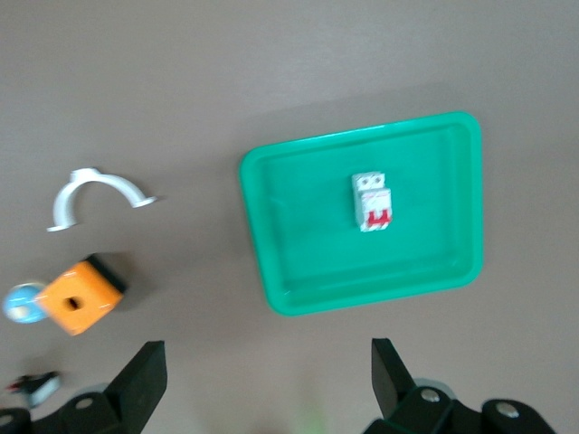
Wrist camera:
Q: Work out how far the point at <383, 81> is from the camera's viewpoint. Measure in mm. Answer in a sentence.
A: The point at <383, 81> sits 471 millimetres from the camera.
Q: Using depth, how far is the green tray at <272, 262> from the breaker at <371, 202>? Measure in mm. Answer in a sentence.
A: The straight-line distance between the green tray at <272, 262> and the breaker at <371, 202> is 173 millimetres.
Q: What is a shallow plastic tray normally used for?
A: Holding or carrying small items
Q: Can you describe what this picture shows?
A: A view from above of a grey surface with a green tray holding a small white and red device, a white arch, an orange block and other small items to the left, and black gripper fingers at the bottom edge.
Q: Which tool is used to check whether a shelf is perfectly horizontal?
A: A spirit level
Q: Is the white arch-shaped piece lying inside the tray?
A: No, it is lying outside the tray on the grey surface.
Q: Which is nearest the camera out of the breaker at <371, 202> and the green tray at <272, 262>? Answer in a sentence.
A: Weighing the breaker at <371, 202> against the green tray at <272, 262> for camera distance, the nearer is the breaker.
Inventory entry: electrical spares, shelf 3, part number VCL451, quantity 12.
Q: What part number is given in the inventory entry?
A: The part number is VCL451.
